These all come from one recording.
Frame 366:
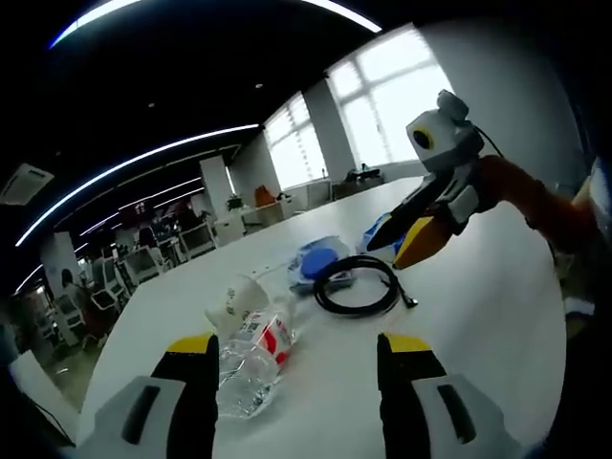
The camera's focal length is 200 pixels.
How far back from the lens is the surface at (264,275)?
18.7in, roughly.
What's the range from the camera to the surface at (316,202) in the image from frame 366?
96.2in from the camera.
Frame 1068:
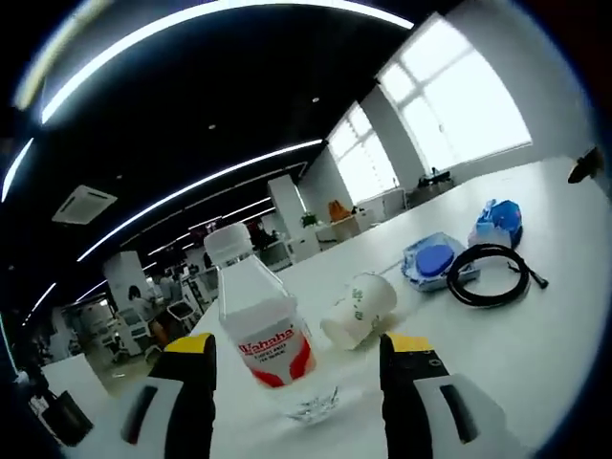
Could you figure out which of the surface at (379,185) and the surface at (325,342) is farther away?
Probably the surface at (379,185).
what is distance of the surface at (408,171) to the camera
That's 94.3in.
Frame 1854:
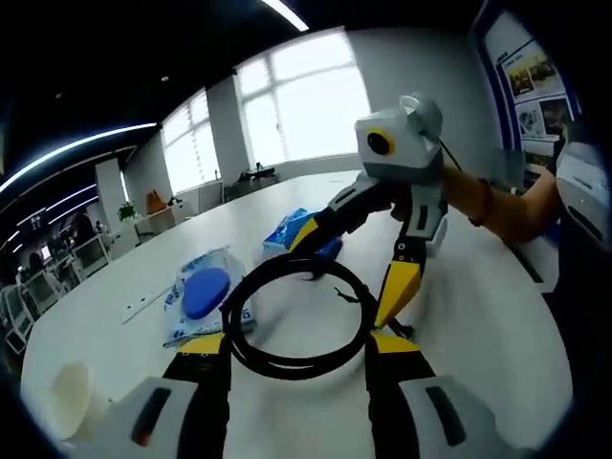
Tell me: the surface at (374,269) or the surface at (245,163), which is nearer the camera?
The surface at (374,269) sits closer.
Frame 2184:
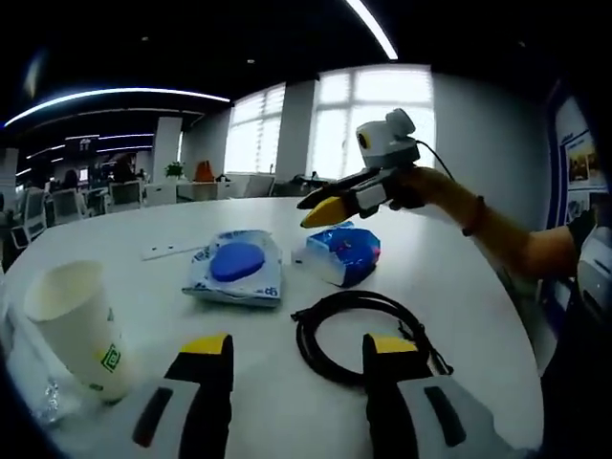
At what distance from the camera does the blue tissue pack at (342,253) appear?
The camera is 11.1in from the blue tissue pack at (342,253).
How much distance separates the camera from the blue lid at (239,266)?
Estimated at 9.9in.
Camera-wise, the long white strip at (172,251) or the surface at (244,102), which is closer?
The long white strip at (172,251) is in front.
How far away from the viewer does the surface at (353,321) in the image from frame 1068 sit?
8.5in from the camera.
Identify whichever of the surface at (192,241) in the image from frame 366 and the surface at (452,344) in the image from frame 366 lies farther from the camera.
The farther one is the surface at (192,241) in the image from frame 366.
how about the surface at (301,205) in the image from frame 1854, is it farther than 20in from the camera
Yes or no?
Yes.
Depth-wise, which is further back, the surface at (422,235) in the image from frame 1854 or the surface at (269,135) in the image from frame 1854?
The surface at (269,135) in the image from frame 1854.
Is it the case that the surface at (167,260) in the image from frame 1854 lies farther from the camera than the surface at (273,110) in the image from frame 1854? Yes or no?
No.
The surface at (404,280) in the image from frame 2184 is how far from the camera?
Approximately 11.9in.
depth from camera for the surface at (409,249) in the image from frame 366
5.7in, roughly.
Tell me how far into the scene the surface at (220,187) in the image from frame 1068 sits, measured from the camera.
Approximately 172.1in.
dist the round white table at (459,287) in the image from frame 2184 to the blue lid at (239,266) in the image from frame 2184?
~14.8in
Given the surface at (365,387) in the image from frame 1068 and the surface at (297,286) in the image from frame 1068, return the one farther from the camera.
The surface at (297,286) in the image from frame 1068 is farther.
